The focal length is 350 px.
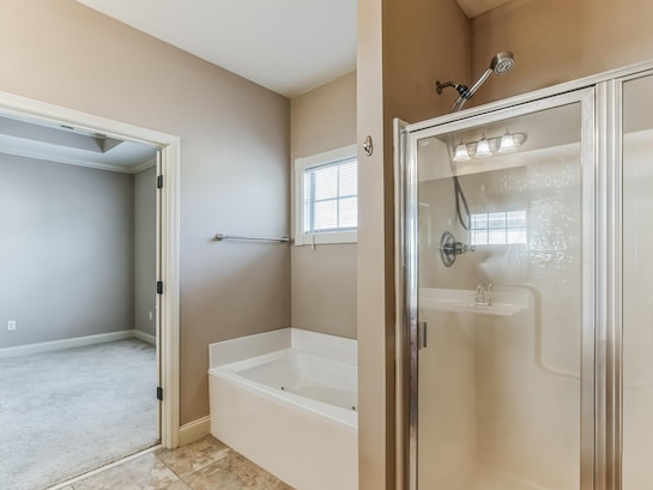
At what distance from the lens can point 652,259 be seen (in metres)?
1.52

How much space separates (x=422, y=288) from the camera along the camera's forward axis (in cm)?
160

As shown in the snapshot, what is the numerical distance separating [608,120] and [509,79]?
99cm

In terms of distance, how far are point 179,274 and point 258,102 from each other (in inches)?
60.3

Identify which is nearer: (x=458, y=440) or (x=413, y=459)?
(x=413, y=459)

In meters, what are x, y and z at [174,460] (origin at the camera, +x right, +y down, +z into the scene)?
(-0.94, 1.34, 2.21)

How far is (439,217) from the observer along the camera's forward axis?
5.80 ft

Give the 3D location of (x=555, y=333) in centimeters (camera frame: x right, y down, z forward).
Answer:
(119, 46, 182)

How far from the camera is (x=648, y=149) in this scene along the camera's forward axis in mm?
1428

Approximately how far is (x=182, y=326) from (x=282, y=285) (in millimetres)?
908

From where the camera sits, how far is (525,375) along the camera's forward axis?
1941 mm

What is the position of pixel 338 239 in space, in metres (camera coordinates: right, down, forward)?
(0.10, -0.05, 2.79)

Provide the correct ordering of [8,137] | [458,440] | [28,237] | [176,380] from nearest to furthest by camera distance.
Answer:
[458,440], [176,380], [8,137], [28,237]

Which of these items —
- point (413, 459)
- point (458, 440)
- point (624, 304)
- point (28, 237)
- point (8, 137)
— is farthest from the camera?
point (28, 237)

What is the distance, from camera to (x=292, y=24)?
2212 mm

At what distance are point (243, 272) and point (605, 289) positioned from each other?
7.45 feet

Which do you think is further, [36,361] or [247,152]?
[36,361]

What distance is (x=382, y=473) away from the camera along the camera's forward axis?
4.81 ft

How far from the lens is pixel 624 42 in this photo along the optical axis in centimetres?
167

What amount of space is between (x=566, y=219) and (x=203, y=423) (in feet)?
8.44

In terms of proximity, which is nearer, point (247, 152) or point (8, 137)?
point (247, 152)

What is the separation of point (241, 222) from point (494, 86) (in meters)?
1.95

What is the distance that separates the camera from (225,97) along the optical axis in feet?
8.92
